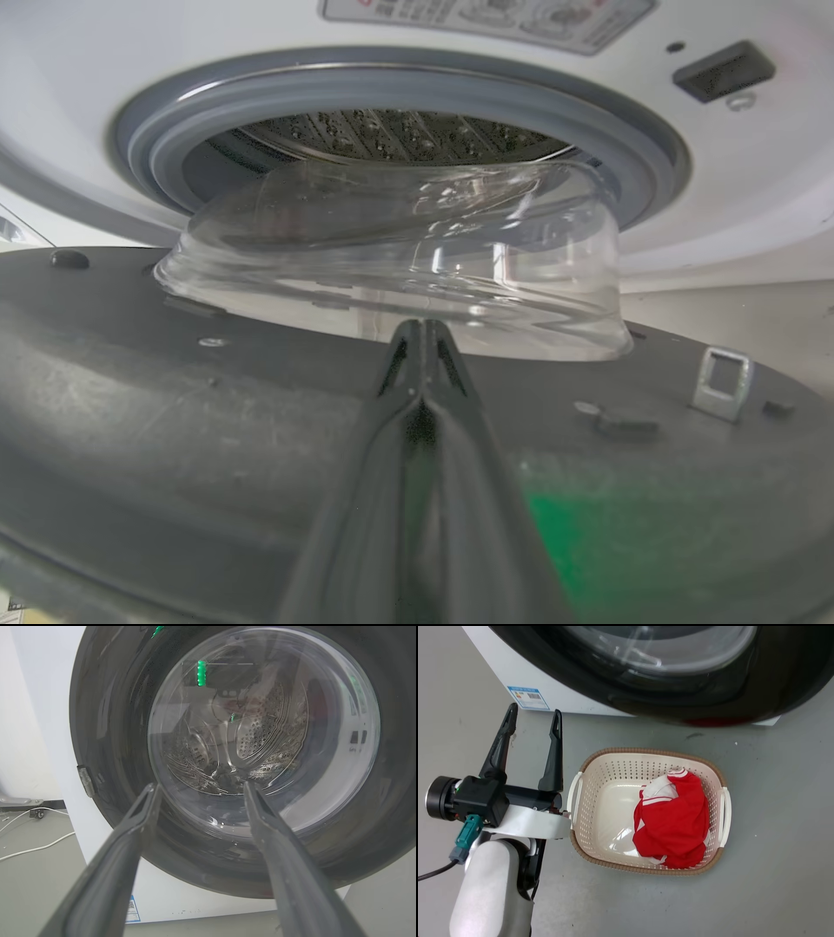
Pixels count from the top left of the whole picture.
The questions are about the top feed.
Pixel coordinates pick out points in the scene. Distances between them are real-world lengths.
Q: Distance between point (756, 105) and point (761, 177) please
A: about 3.4 in
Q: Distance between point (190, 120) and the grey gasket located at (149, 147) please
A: about 1.8 in
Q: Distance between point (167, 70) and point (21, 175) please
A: about 6.5 in
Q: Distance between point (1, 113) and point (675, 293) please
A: about 27.6 in
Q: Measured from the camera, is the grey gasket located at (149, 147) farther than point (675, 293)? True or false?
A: false
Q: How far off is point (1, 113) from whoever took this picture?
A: about 7.1 in
